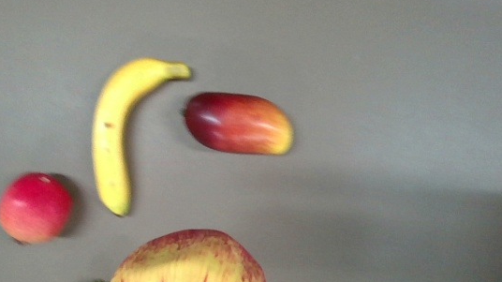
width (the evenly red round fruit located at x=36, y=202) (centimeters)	7.9
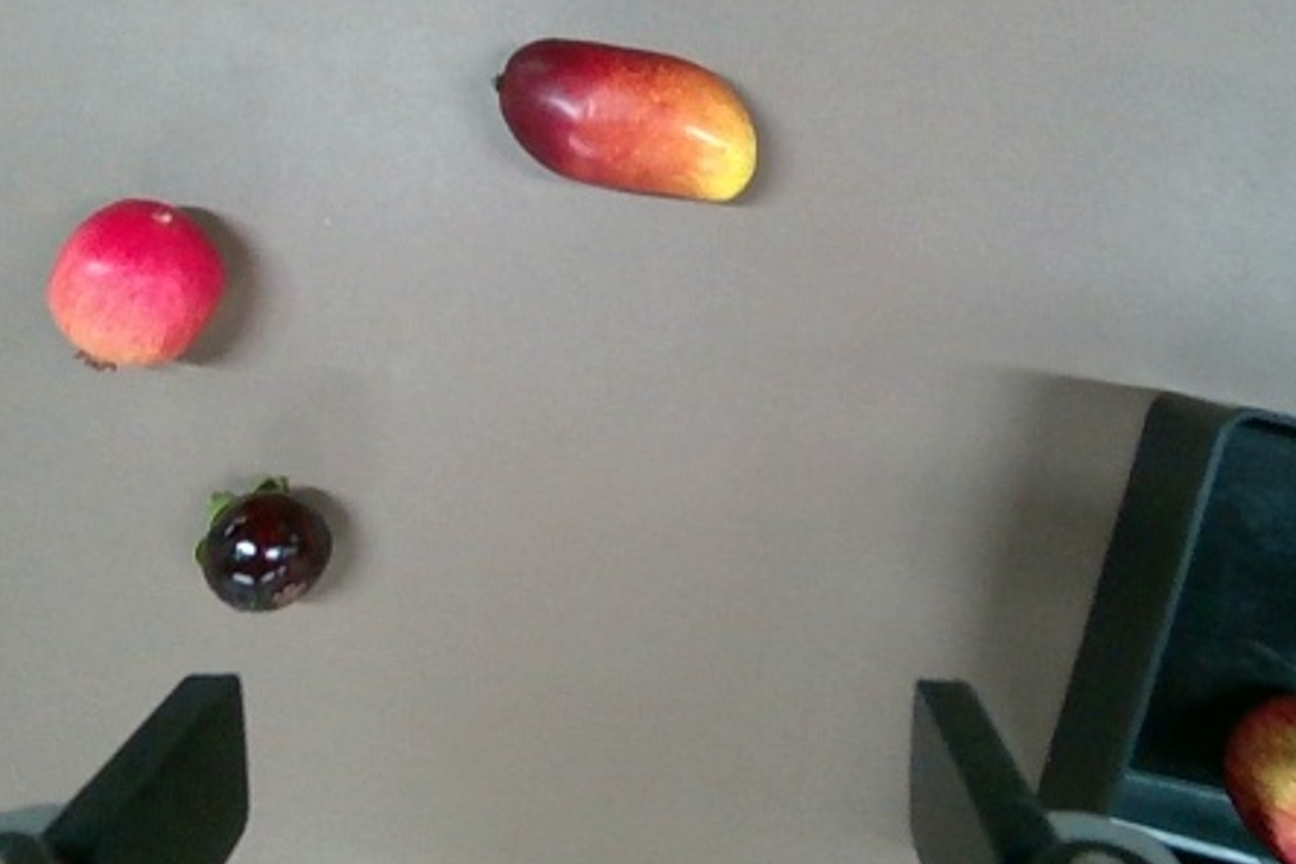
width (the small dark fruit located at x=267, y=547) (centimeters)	6.3
